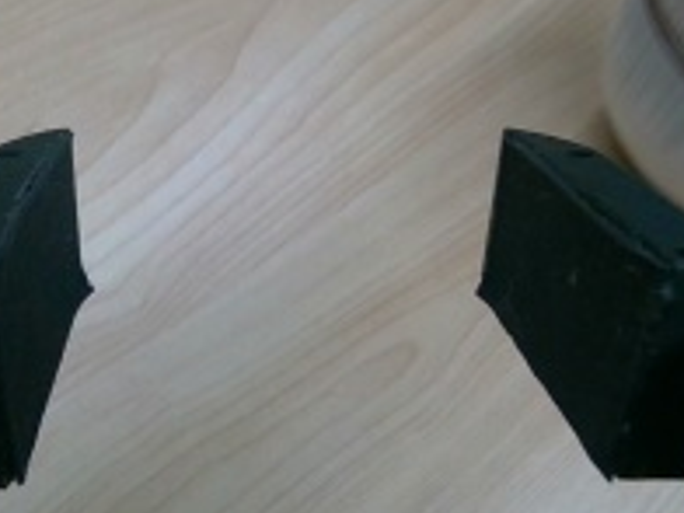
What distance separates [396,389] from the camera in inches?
8.80

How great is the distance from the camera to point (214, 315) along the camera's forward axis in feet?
0.726

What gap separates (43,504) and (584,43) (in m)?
0.256

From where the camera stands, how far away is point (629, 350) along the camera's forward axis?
8.4cm

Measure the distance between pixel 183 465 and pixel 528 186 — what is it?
0.135 metres

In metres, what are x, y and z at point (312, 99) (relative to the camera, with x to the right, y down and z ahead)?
(-0.011, -0.056, 0.267)

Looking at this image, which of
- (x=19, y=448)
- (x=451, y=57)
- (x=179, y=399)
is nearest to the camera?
(x=19, y=448)

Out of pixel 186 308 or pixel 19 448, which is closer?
pixel 19 448

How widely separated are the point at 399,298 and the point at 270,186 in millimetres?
55

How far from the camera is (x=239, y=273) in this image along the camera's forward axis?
229mm

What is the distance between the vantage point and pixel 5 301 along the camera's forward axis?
0.077 meters

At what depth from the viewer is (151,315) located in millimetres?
217

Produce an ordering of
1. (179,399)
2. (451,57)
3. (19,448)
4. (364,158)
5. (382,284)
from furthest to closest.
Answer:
(451,57) → (364,158) → (382,284) → (179,399) → (19,448)

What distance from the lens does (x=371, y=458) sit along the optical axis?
212 mm

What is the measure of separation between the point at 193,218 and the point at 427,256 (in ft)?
0.246

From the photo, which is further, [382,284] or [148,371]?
[382,284]

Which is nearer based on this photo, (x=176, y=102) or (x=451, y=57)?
(x=176, y=102)

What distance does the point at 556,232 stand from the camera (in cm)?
9.7

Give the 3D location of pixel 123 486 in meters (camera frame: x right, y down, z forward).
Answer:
(-0.057, 0.060, 0.195)

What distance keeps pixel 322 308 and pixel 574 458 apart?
3.20 inches

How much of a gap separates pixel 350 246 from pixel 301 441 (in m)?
0.064

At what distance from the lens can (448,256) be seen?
248 millimetres

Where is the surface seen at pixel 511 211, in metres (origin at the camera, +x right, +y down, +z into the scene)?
(0.023, -0.006, 0.108)
